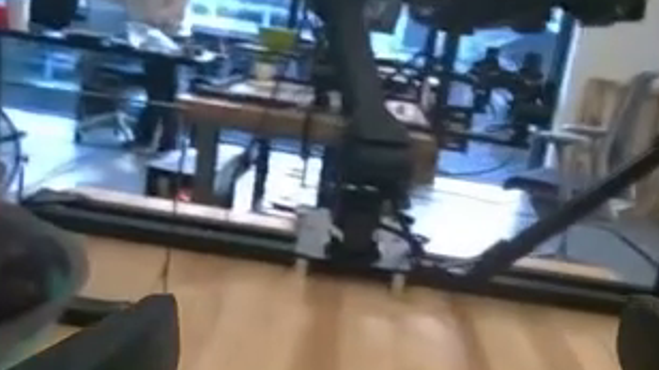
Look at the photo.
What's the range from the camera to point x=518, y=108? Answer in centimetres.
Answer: 207.8
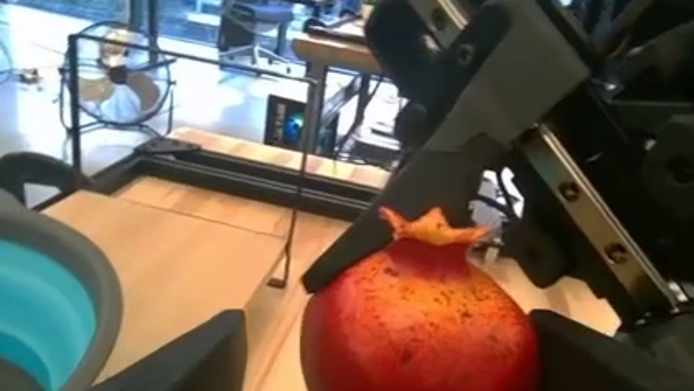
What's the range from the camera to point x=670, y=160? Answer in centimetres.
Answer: 13.1
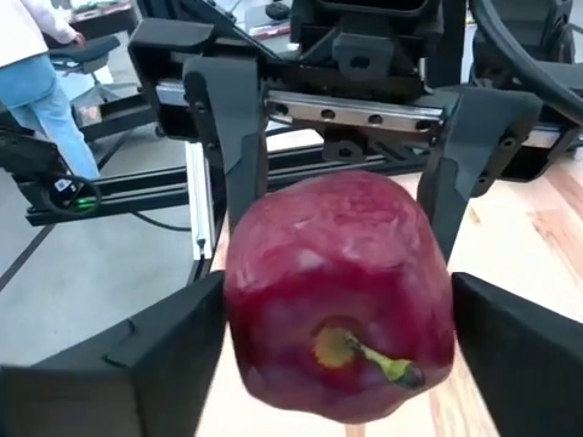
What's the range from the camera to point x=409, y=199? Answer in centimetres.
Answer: 10.1
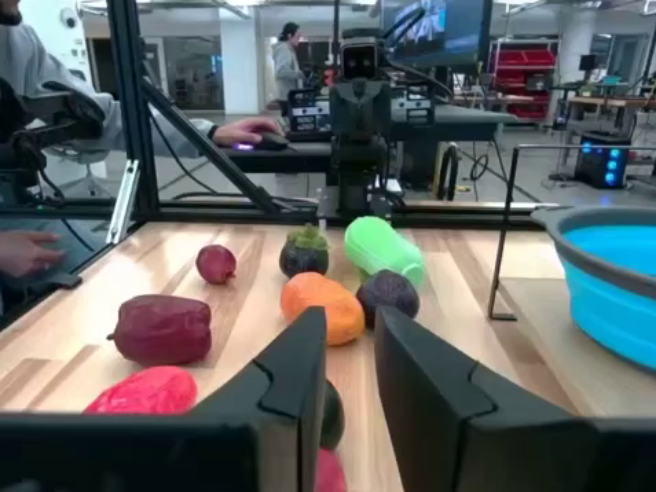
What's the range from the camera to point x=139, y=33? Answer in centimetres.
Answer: 68.6
